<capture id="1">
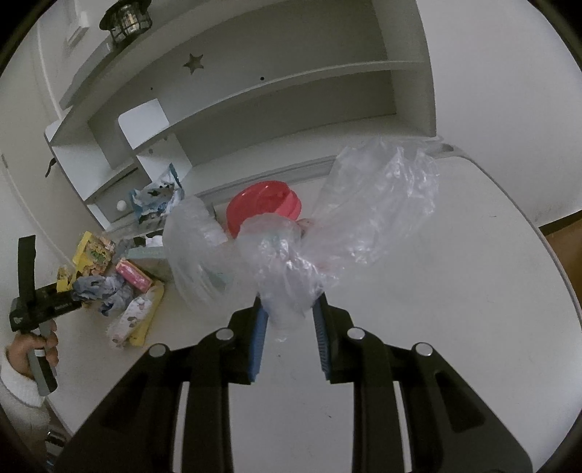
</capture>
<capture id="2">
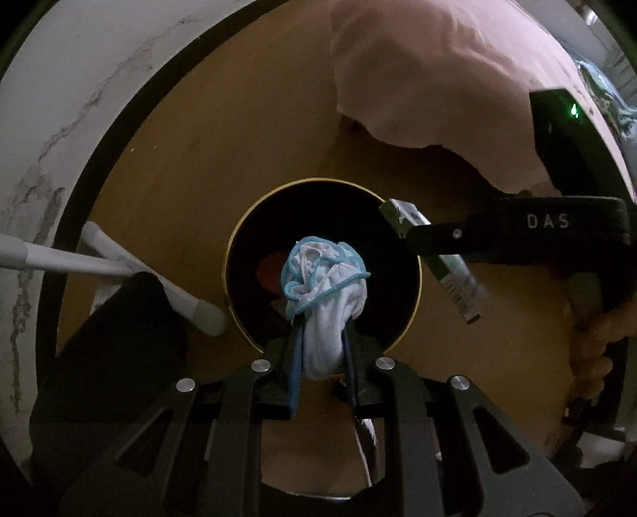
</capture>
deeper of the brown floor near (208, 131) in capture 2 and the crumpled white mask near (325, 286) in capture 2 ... The brown floor
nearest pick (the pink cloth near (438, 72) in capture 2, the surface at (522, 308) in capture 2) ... The pink cloth near (438, 72) in capture 2
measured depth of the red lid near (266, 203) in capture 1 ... 0.23 m
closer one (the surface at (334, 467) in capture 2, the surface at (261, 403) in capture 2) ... The surface at (261, 403) in capture 2
